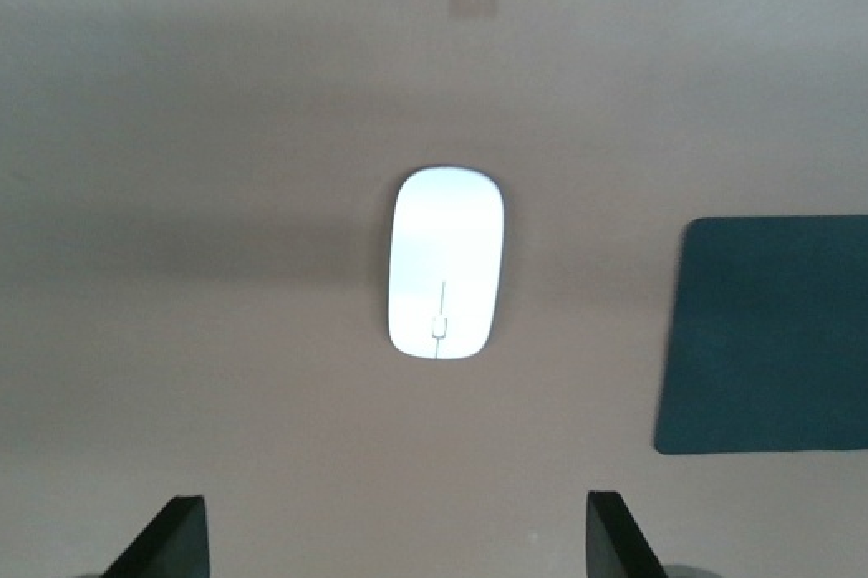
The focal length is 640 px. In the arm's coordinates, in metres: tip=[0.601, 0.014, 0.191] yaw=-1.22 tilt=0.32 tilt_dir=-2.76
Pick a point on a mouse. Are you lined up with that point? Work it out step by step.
Mouse: at (448, 222)
Going straight down, the gripper lands at: (414, 235)
Offset right in the picture ≈ 0.017 m
Offset up in the picture ≈ 0.006 m
Picture right, in the arm's axes = (cos(yaw), sin(yaw)) = (cos(-1.22), sin(-1.22)) = (0.344, -0.939)
Picture up, in the arm's axes = (-sin(yaw), cos(yaw)) = (0.939, 0.344)
Move = offset right · picture right + offset up · picture up = 0.017 · (0.344, -0.939) + 0.006 · (0.939, 0.344) = (0.011, -0.014) m
Goal = tip + move = (0.601, 0.014) + (0.011, -0.014) = (0.612, 0.000) m
Length of the move = √(0.011² + (-0.014)²) = 0.018 m
Lined up (within 0.02 m)? 0.018 < 0.02, so yes
